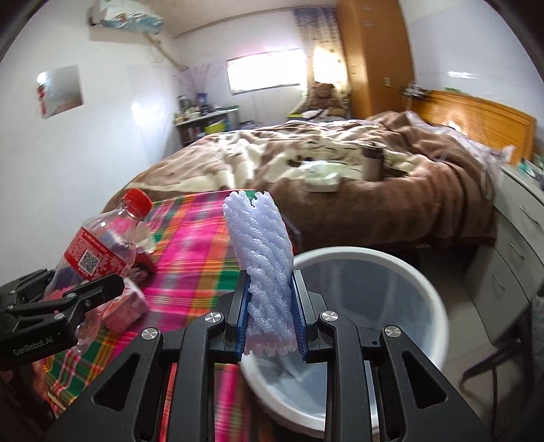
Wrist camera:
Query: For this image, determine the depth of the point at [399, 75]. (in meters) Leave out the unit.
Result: 1.26
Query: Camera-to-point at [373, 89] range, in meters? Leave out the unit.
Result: 1.43
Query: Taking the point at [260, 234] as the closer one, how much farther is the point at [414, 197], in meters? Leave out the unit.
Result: 0.38
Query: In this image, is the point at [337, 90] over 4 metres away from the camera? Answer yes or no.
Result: no
